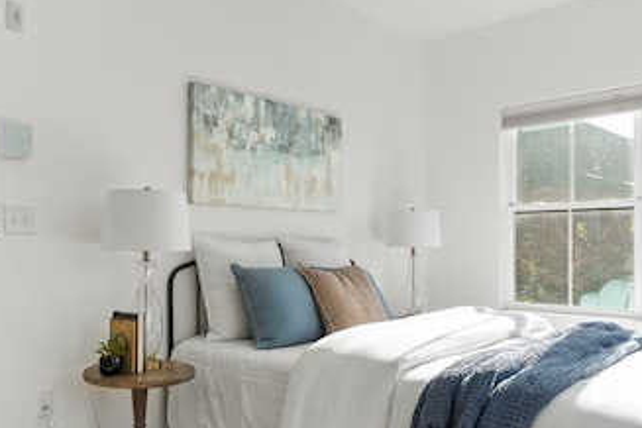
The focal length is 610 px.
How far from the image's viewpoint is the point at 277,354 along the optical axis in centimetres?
256

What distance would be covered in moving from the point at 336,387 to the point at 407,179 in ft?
9.09

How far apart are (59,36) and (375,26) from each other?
8.12 feet

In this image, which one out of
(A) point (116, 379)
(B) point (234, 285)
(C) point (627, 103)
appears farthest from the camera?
(C) point (627, 103)

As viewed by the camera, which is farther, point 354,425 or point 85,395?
point 85,395

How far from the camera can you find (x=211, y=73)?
3188 mm

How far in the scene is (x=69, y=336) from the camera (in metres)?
2.47

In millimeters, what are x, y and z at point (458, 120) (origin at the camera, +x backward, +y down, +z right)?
(-4780, -689, 1009)

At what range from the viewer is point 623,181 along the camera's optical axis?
412 cm

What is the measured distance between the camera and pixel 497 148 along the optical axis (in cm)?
456

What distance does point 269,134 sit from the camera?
348 centimetres

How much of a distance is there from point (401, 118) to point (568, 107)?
1.10 metres

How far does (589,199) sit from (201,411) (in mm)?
2940

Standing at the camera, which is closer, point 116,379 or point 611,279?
point 116,379

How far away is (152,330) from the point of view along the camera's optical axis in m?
2.48

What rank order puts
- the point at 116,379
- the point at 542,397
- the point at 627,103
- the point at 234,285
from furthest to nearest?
the point at 627,103, the point at 234,285, the point at 116,379, the point at 542,397

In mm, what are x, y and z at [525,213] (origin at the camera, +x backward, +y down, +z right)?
(-4506, 6, 1423)

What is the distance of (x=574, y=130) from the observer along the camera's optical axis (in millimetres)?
4330

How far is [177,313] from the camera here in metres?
2.94

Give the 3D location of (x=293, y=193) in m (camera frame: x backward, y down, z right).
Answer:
(-3.62, -0.12, -0.18)

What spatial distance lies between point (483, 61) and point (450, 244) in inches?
53.3

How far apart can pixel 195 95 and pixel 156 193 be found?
859 mm

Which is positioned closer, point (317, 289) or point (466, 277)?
point (317, 289)
